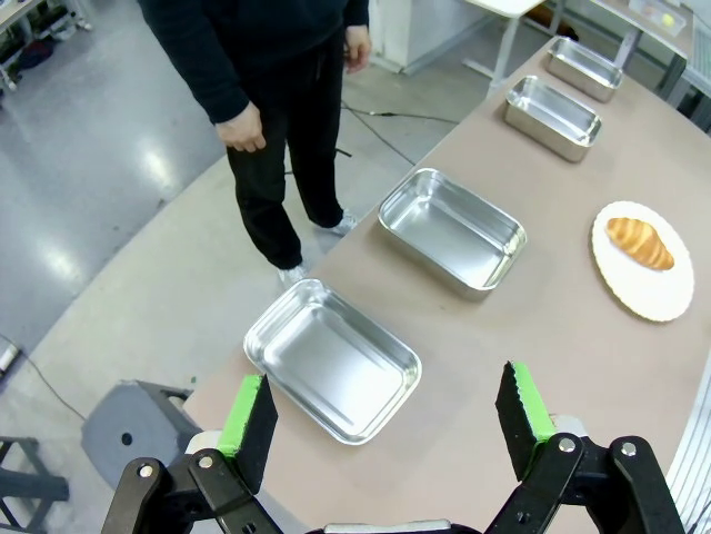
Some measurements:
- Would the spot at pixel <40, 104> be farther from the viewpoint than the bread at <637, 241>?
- yes
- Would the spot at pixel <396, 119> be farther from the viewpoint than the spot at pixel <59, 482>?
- yes
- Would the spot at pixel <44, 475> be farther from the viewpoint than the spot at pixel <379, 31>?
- no
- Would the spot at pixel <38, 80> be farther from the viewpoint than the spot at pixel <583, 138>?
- yes
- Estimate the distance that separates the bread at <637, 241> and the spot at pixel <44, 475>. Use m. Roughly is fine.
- approximately 1.9 m
